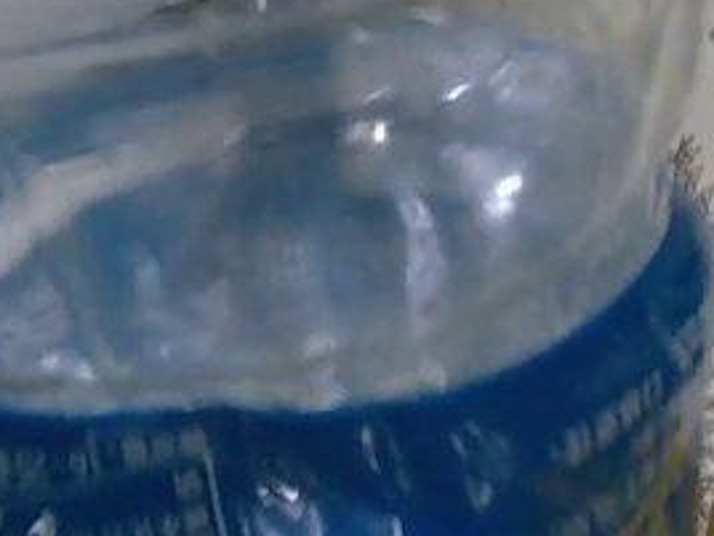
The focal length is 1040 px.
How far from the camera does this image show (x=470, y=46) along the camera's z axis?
0.11 metres

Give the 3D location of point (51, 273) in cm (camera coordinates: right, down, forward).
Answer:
(-3.2, 0.1, 10.9)

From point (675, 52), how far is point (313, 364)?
53 mm

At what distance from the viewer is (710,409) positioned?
0.473ft

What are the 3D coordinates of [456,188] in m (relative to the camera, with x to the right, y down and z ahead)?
(0.011, -0.009, 0.118)

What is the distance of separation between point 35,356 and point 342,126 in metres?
0.04

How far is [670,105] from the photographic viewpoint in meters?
0.12

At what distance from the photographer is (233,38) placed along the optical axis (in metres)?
0.10

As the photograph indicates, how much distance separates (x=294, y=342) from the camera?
117 mm

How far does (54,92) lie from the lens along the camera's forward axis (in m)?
0.10

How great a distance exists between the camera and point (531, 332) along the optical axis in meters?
0.12

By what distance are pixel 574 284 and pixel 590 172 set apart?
13 mm

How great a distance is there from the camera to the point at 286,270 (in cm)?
11.5

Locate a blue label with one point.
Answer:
(267,502)
